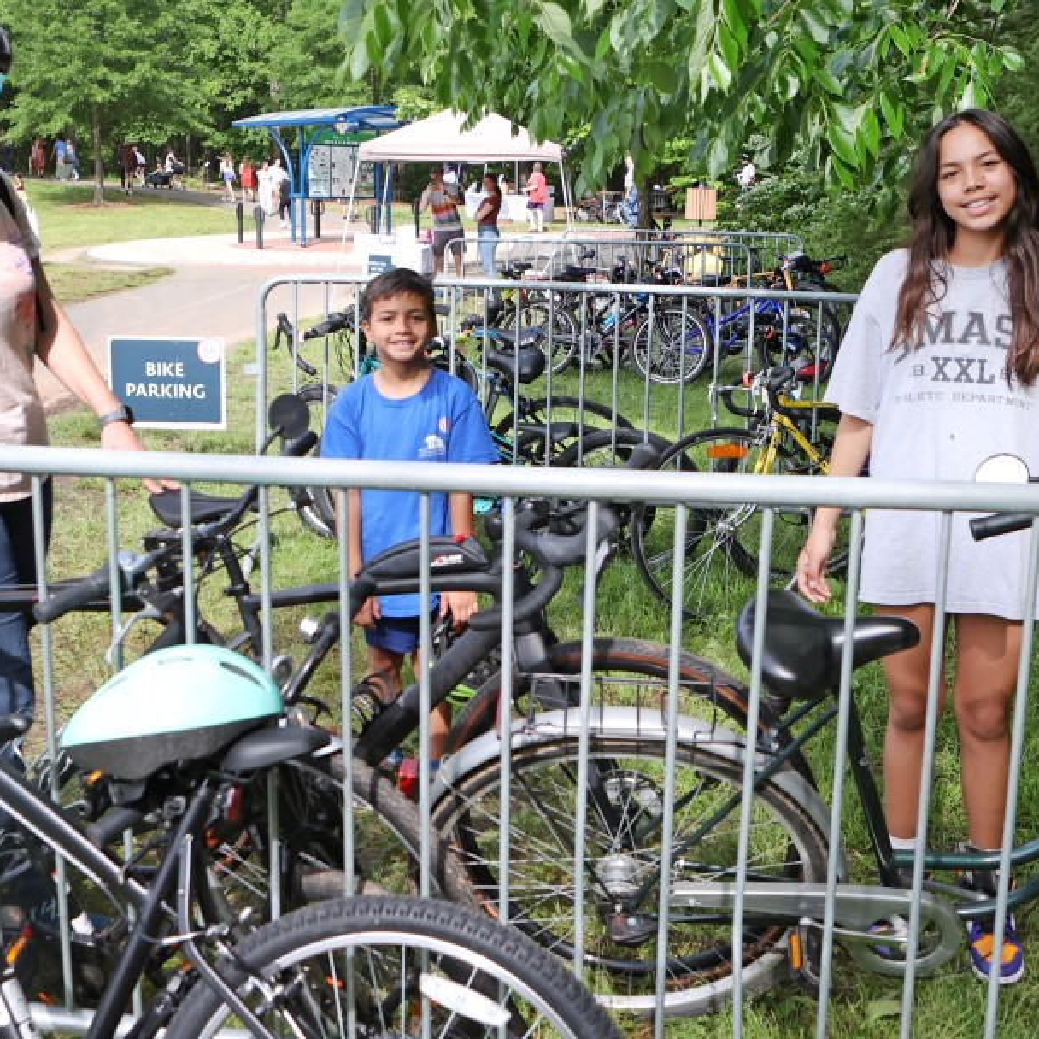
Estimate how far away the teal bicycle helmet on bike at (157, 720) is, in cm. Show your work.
Edge pixels: (78, 766), (252, 661)
Actual span: about 31.5 cm
Span in the image = sqrt((252 - 78)^2 + (766 - 661)^2) = 203 px
Focal length: about 1280 px
Distance from the camera = focal length * actual span / span in the image = 1280 * 31.5 / 203 = 198.6 cm
